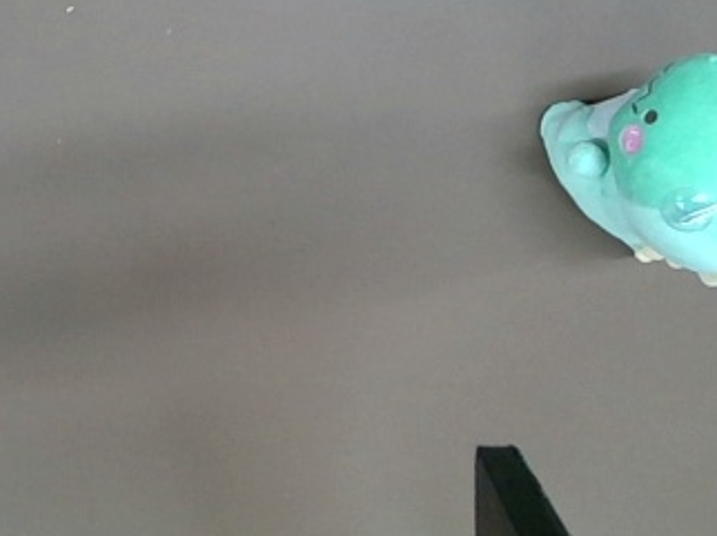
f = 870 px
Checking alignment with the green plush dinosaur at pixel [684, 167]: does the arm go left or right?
Right.

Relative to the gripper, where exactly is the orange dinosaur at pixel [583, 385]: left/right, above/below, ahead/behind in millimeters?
This image doesn't seem to have an orange dinosaur in it.

